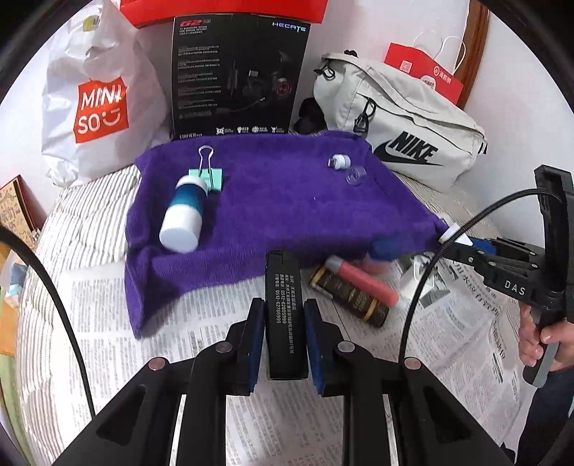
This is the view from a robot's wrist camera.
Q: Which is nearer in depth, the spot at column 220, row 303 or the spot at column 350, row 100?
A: The spot at column 220, row 303
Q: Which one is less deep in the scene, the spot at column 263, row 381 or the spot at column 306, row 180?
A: The spot at column 263, row 381
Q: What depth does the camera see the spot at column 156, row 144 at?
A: Approx. 29 cm
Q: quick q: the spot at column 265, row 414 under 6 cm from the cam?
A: No
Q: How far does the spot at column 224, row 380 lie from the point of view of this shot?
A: Approx. 6 cm
